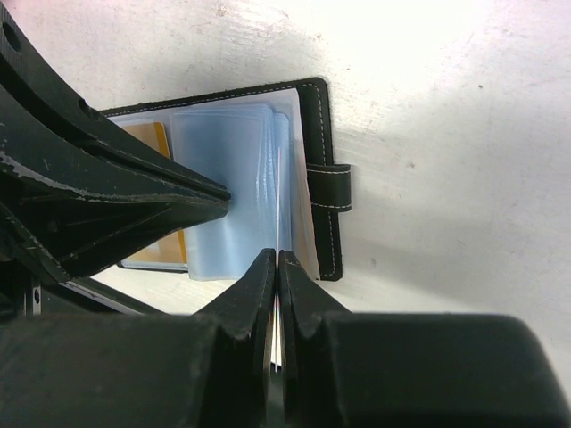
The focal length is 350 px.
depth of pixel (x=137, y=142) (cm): 14.4
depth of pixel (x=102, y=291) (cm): 26.5
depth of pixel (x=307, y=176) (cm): 16.8
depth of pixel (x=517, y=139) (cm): 14.3
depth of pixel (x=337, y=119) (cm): 16.5
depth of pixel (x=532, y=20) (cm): 13.0
